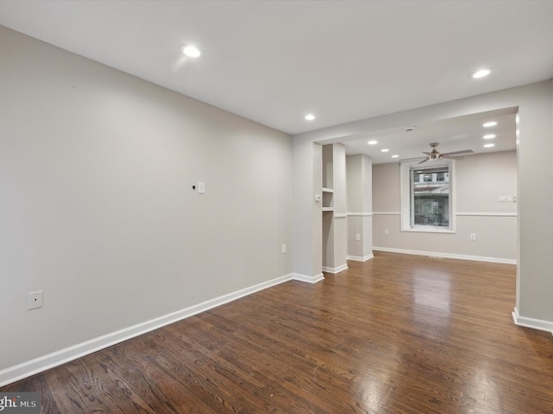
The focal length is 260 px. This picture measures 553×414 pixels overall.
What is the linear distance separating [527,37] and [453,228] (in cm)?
504

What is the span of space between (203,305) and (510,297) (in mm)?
3838

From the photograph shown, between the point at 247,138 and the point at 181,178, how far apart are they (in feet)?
3.83

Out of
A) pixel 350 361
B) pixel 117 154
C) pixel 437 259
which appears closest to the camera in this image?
pixel 350 361

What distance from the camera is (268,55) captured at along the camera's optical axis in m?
2.07

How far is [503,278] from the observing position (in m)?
4.07

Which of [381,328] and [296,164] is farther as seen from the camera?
[296,164]

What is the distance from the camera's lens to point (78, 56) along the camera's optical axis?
2113 millimetres

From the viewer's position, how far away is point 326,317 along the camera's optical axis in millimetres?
2741

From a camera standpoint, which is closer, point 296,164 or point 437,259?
point 296,164

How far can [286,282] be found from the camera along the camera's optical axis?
406cm

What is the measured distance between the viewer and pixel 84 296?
214cm

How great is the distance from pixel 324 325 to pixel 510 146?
17.3 ft

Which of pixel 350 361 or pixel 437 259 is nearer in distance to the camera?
pixel 350 361

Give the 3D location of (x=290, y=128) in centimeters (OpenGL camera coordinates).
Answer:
(23, 120, -394)

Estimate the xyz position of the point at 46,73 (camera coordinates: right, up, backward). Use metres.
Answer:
(-1.71, 0.99, -1.97)

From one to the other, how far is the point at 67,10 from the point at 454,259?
6987mm

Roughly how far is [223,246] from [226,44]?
7.06 feet

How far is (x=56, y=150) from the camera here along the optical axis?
2.01 m

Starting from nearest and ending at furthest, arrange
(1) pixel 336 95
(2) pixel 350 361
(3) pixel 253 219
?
(2) pixel 350 361 < (1) pixel 336 95 < (3) pixel 253 219

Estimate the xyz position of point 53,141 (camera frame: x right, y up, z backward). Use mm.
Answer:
(-1676, 494, -1989)

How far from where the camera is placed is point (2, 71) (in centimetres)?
179

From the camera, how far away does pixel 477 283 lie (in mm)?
3854
